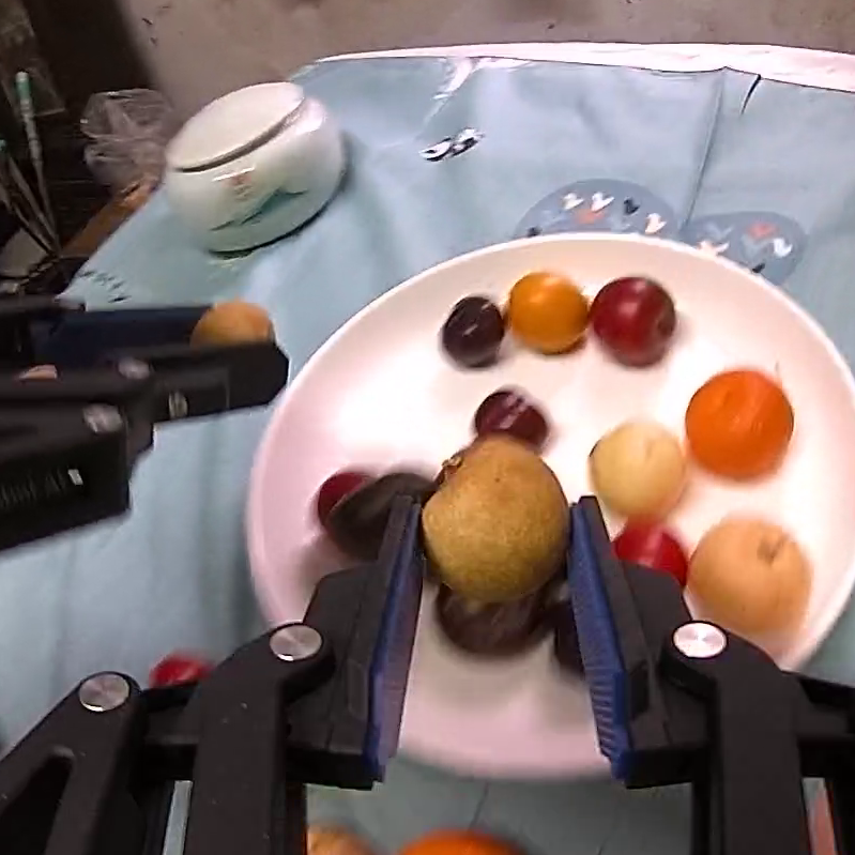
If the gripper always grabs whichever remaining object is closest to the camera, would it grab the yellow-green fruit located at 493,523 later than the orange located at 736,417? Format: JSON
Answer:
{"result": "no"}
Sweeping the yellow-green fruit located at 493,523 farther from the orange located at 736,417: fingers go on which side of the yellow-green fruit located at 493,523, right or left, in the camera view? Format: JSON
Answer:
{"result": "right"}
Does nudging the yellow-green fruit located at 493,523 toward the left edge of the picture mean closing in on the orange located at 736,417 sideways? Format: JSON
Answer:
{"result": "no"}
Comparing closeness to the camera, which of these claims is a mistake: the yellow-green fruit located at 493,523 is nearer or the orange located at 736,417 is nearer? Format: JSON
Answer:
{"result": "the orange is nearer"}
